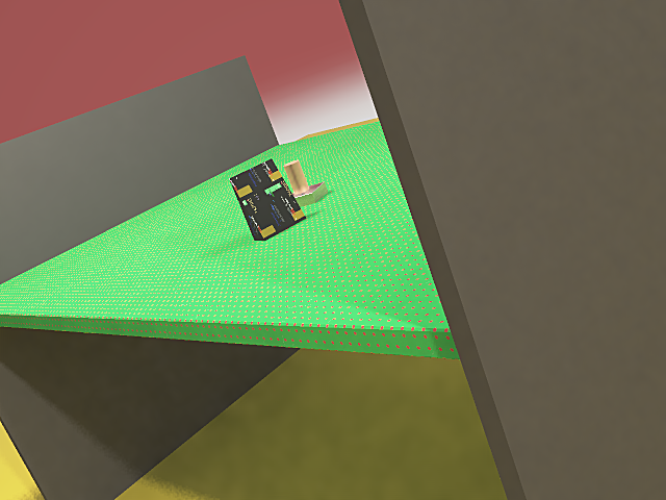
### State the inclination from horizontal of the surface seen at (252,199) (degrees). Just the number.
72

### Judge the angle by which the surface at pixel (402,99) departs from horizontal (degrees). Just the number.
90

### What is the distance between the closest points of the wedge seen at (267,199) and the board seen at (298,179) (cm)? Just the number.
6.9

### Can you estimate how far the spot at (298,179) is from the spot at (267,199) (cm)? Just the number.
13.8

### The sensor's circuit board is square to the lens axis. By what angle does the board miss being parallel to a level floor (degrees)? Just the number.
74

